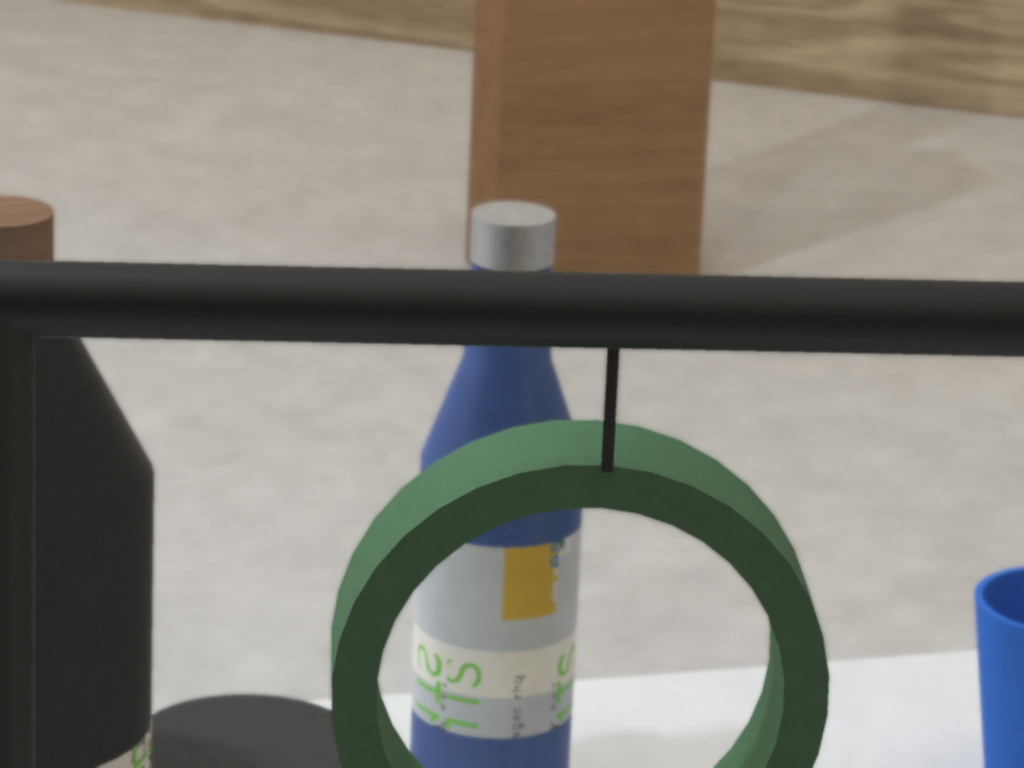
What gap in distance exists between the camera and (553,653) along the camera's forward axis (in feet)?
4.632

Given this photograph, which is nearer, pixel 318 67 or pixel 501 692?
pixel 501 692

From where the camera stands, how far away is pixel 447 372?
3.789 metres

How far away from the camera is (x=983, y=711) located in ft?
4.828

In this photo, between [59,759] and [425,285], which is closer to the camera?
[425,285]

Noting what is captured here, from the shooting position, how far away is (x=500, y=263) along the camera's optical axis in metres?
1.369

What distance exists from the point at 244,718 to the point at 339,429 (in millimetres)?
2411

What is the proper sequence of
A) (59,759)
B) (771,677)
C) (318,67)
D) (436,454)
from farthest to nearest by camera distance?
(318,67)
(436,454)
(59,759)
(771,677)

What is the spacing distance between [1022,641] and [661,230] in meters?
2.623

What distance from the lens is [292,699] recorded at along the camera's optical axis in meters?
1.231

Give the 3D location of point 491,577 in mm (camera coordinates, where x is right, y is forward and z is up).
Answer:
(-7, 1392, -70)

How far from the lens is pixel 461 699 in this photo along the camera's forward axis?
1.411m

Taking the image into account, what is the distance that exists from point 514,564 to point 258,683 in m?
1.703

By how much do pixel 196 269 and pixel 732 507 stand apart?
0.354ft

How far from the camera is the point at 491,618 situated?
1398 millimetres

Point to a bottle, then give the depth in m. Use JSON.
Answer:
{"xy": [507, 574], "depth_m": 1.392}

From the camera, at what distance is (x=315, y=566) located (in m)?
3.307

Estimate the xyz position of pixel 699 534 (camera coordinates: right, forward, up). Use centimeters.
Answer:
(3.4, 71.0, -2.8)
